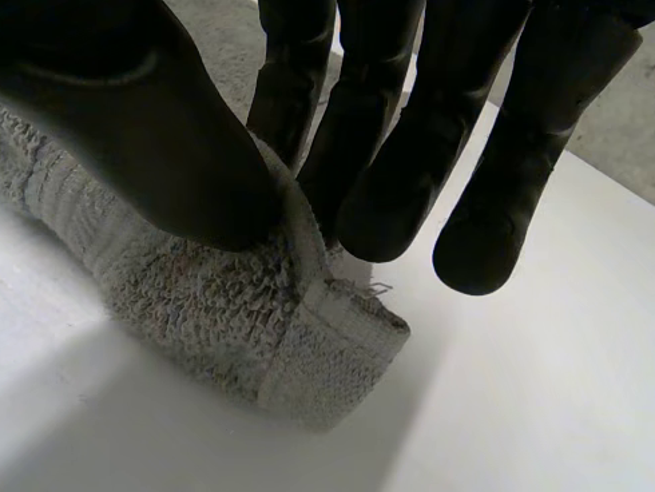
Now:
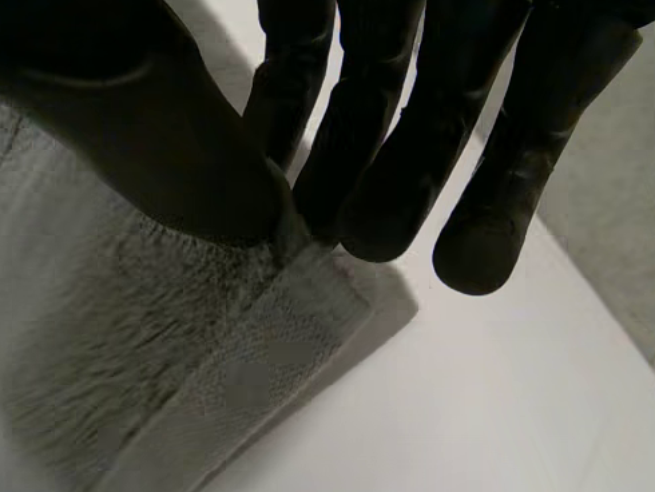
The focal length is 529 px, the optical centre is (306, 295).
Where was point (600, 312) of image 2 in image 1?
[623, 191]
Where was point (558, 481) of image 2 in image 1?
out of view
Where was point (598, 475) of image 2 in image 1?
out of view
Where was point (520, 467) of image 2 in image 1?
[651, 337]
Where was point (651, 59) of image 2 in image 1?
out of view
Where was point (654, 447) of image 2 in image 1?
out of view
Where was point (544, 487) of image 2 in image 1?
out of view
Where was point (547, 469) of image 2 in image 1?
out of view
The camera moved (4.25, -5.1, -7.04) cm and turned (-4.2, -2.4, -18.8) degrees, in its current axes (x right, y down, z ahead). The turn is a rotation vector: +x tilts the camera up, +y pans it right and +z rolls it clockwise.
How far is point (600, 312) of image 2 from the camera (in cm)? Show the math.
Match in image 1: (623, 191)
Lens distortion: small
Corrected for the turn = (623, 191) rotated by (4.2, 2.4, 18.8) degrees = (681, 264)
Shift in x = 681 - 600 = 81 px
Pixels from centre = 681 - 306 = 375 px
Depth = (focal length * move right - pixels from centre * move ahead) / shift = (529 * 4.25 - 375 * (-7.04)) / 81 = (2248.25 - (-2640)) / 81 = 4888.25 / 81 = 60.3 cm
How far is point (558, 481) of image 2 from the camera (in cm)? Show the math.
Match in image 1: out of view, so can't triangulate
Estimated depth: about 37.2 cm
